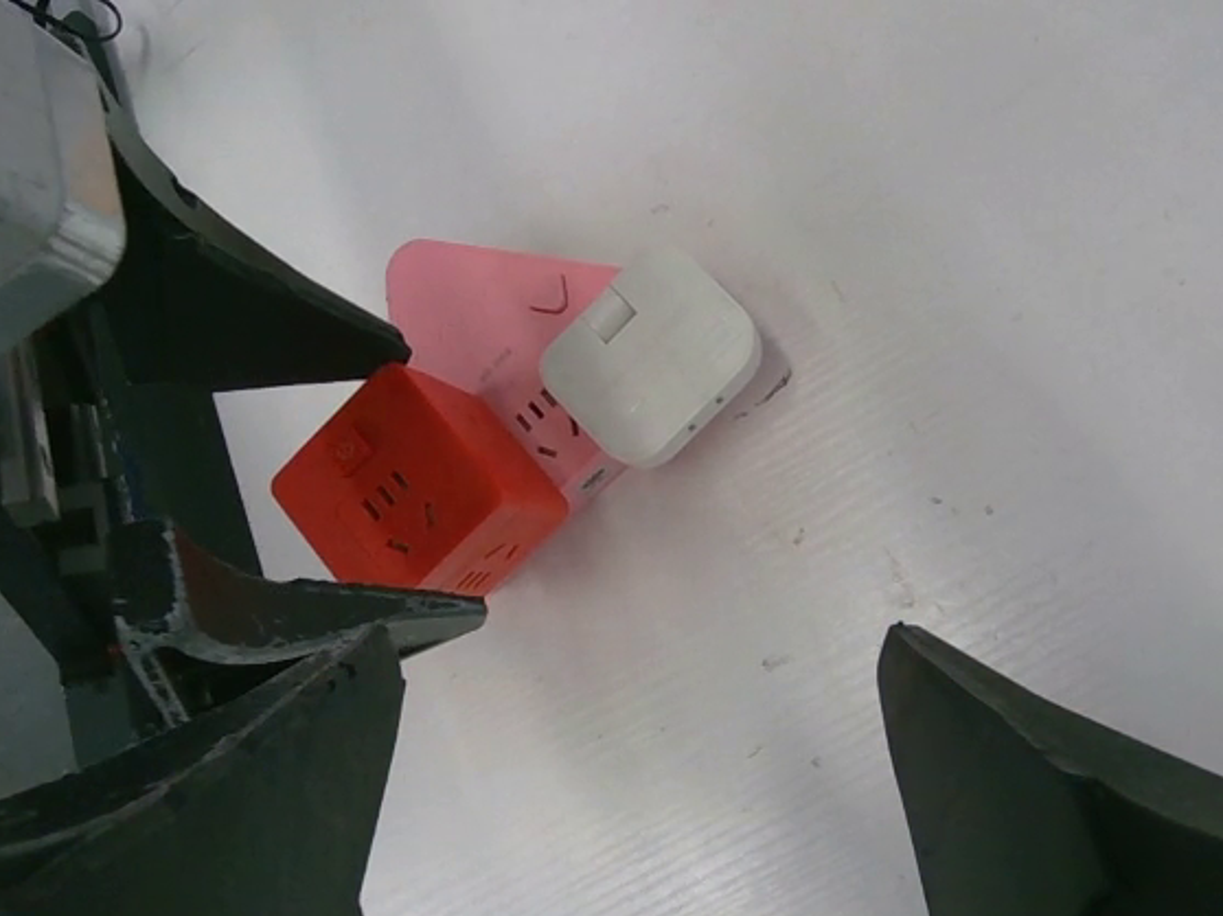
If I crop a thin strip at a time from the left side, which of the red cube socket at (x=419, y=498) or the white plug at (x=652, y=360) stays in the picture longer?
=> the white plug
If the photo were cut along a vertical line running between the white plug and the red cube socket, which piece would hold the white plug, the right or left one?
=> right
